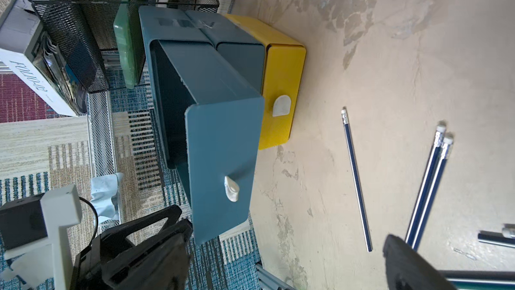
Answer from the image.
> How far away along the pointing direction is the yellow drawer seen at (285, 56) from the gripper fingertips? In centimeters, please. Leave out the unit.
28.8
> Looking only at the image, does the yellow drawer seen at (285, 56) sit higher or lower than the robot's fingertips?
higher
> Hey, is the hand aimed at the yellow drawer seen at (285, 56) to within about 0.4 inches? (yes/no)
no
